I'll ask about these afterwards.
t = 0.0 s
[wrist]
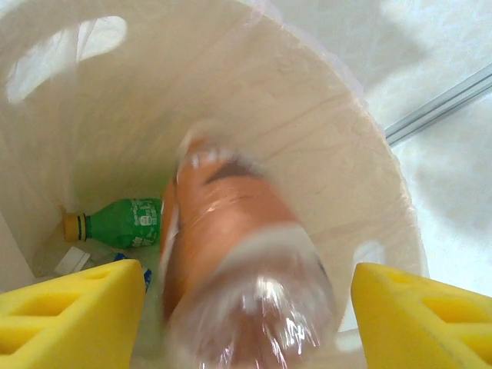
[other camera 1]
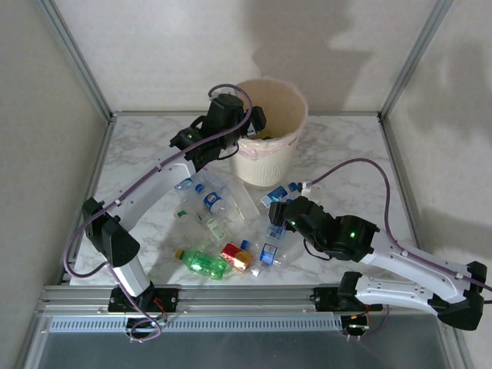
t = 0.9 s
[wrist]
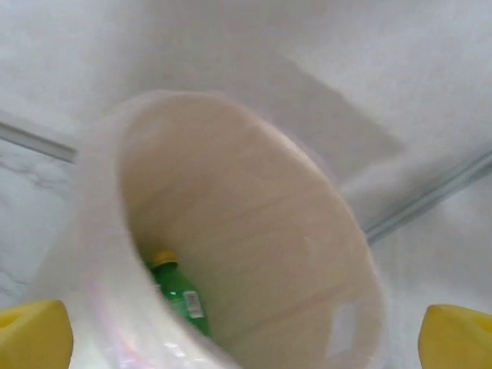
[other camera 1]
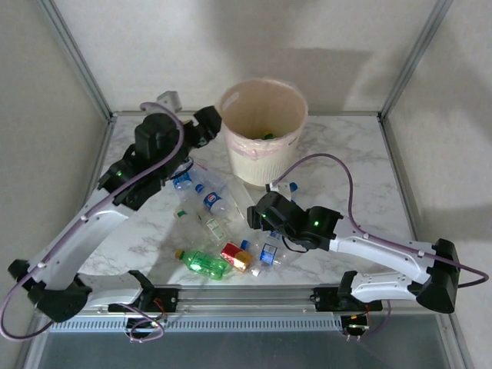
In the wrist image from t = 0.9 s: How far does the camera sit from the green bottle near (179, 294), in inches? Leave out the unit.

18.9

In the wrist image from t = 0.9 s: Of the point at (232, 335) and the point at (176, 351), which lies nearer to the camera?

point at (176, 351)

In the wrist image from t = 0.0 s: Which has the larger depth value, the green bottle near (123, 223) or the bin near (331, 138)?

green bottle

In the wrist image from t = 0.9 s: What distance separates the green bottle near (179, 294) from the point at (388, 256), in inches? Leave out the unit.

22.2

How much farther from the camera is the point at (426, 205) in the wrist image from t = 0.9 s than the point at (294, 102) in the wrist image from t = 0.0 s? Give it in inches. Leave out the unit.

23.0

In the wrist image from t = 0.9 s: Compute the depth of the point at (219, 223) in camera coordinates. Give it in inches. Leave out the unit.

19.9

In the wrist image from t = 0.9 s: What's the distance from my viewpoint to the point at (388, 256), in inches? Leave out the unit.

35.5

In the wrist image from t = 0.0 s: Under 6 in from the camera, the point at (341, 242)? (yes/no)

no

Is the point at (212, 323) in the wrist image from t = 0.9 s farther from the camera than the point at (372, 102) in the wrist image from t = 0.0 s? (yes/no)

no

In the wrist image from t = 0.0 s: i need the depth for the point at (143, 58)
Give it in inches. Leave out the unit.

8.6

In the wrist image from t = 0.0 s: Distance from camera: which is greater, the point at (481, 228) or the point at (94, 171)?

point at (481, 228)

